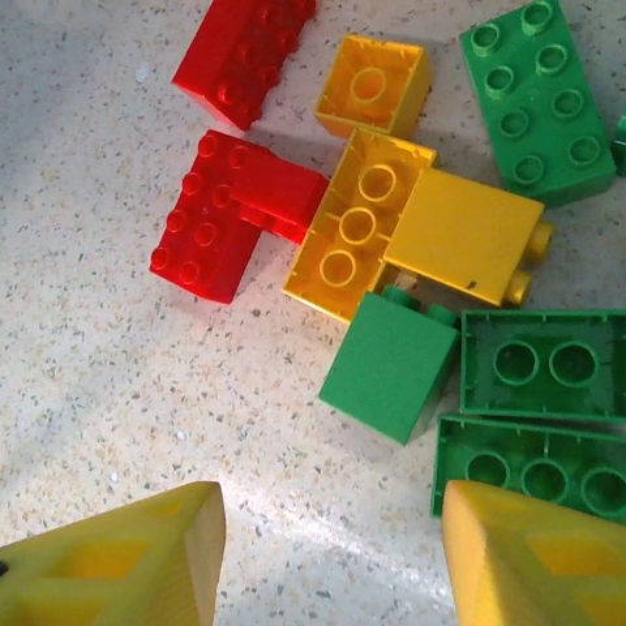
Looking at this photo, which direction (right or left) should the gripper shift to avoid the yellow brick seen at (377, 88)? Left.
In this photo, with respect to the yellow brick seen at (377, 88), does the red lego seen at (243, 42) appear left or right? Left.
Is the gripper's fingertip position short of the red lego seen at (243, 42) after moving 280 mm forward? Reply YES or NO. NO.
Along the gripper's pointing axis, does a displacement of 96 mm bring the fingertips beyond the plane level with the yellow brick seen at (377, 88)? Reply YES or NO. NO.
